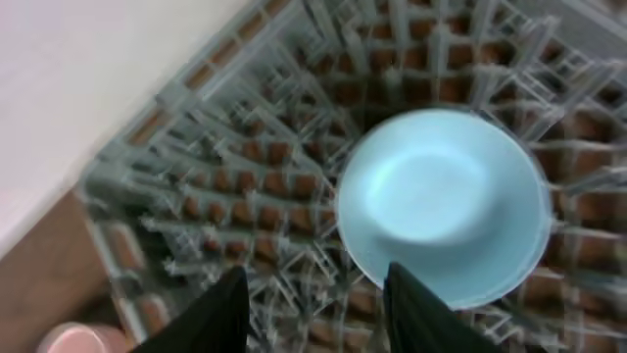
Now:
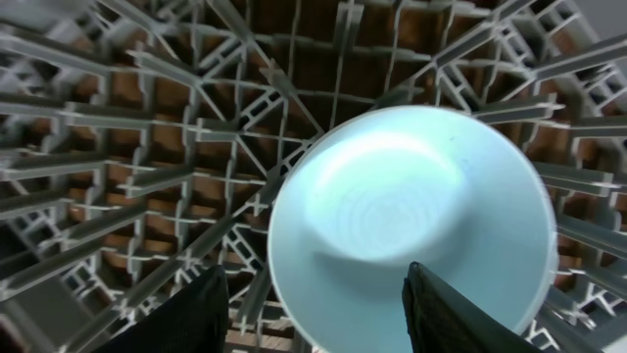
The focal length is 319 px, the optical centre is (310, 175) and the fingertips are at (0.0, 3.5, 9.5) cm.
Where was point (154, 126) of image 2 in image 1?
[267, 176]
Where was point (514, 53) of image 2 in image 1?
[540, 95]
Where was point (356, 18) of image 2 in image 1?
[397, 80]
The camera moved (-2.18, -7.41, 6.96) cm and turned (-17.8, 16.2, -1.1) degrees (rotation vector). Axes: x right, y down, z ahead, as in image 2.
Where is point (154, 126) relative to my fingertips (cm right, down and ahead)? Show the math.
Same point in image 1: (267, 176)
Lens distortion: small
Corrected for the turn = (267, 176) rotated by (17.8, -16.2, 1.1) degrees = (164, 67)
Parallax in y = 67 − 126 = -59 px
Pixels from centre = 67 − 175 = -108 px
Depth = (focal length × move down − pixels from centre × move ahead) ÷ parallax = (319 × (-7.41) − (-108) × 6.96) ÷ (-59) = (-2363.79 − (-751.68)) ÷ (-59) = -1612.11 ÷ (-59) = 27.3 cm
Right of the camera ≈ -13.5 cm
Down from the camera ≈ -4.1 cm
Offset = (right, down, depth) − fingertips = (-13.5, -4.1, 27.3) − (0.0, 3.5, 9.5) = (-13.5, -7.6, 17.8) cm
Between the fingers? no
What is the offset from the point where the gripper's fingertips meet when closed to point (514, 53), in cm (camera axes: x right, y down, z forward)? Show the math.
Same point in image 1: (540, 95)
Lens distortion: small
Corrected for the turn = (540, 95) rotated by (17.8, -16.2, 1.1) degrees = (444, 3)
Parallax in x = 444 − 514 = -70 px
Pixels from centre = 444 − 310 = 134 px
Depth = (focal length × move right − pixels from centre × move ahead) ÷ parallax = (319 × (-2.18) − 134 × 6.96) ÷ (-70) = (-695.42 − 932.64) ÷ (-70) = -1628.06 ÷ (-70) = 23.3 cm
Right of the camera ≈ 15.1 cm
Down from the camera ≈ -9.0 cm
Offset = (right, down, depth) − fingertips = (15.1, -9.0, 23.3) − (0.0, 3.5, 9.5) = (15.1, -12.5, 13.8) cm
Between the fingers? no
